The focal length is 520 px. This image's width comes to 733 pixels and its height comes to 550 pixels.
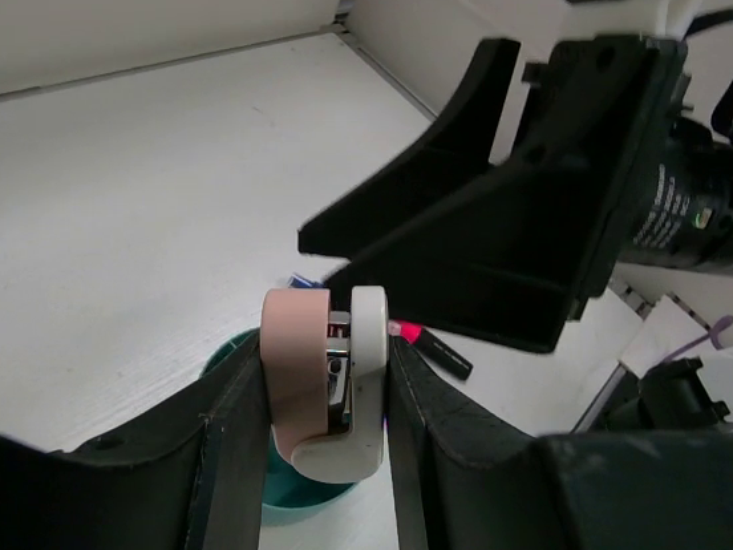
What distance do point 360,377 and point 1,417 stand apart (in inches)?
16.33

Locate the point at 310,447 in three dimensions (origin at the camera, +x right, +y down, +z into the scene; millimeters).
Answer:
(-15, 44, 132)

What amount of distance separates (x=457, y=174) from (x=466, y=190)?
5.8 cm

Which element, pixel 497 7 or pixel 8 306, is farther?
pixel 497 7

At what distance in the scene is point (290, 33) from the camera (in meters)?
0.884

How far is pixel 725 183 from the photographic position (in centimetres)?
19.7

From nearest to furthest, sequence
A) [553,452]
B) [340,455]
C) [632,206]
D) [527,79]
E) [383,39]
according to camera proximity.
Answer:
[553,452], [340,455], [632,206], [527,79], [383,39]

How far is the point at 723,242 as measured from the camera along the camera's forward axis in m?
0.205

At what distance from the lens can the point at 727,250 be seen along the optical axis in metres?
0.208

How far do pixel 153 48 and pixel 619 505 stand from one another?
0.816 m

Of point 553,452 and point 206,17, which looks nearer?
point 553,452

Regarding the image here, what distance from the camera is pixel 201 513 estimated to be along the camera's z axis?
73 millimetres

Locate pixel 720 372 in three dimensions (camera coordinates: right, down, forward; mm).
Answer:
(326, 90, 482)

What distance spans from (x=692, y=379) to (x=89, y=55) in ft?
2.556

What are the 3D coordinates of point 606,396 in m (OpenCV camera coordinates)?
(0.297, 0.151, 0.645)

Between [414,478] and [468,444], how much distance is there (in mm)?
15

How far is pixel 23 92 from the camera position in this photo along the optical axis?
1.977ft

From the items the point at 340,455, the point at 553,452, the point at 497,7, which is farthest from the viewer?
the point at 497,7

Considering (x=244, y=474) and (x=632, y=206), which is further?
(x=632, y=206)

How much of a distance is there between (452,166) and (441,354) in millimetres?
383

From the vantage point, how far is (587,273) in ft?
0.566

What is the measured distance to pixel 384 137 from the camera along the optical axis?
2.612 ft

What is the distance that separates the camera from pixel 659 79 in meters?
0.150
